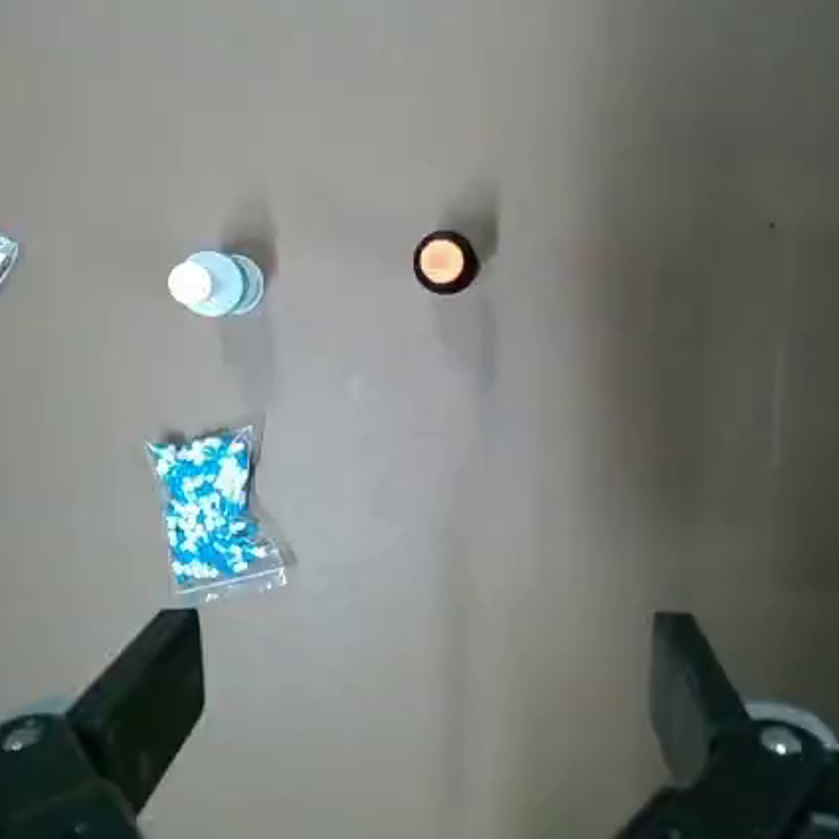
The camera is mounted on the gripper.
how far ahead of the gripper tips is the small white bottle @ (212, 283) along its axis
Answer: 37.5cm.
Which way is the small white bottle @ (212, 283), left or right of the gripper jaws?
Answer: Left.
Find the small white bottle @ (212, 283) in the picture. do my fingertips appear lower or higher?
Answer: Lower.
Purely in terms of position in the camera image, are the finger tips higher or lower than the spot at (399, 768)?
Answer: Higher.
